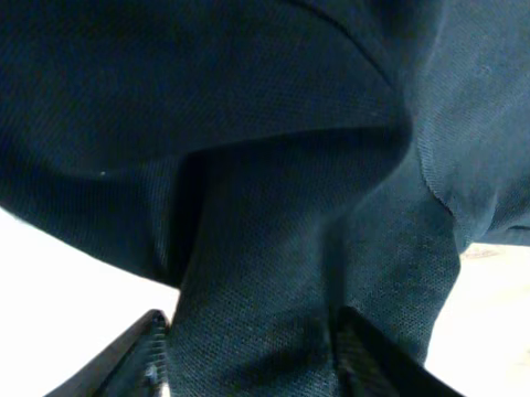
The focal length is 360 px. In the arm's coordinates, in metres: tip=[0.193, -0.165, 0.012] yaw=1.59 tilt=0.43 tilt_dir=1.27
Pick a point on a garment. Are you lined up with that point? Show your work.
Garment: pixel (274, 149)
Going straight down, the gripper lands at: (239, 325)
Error right in the picture ≈ 0.013 m
Error up in the picture ≈ 0.045 m
Picture right, in the arm's axes = (cos(yaw), sin(yaw)) = (cos(1.59), sin(1.59)) = (-0.019, 1.000)
Picture up, in the arm's axes = (-sin(yaw), cos(yaw)) = (-1.000, -0.019)
Move = error right * picture right + error up * picture up = 0.013 * (-0.019, 1.000) + 0.045 * (-1.000, -0.019) = (-0.045, 0.012) m
Target = tip + move = (0.193, -0.165) + (-0.045, 0.012) = (0.148, -0.153) m
Length of the move = sqrt((-0.045)^2 + 0.012^2) = 0.047 m
Lined up (within 0.02 m)? 0.047 >= 0.02, so no
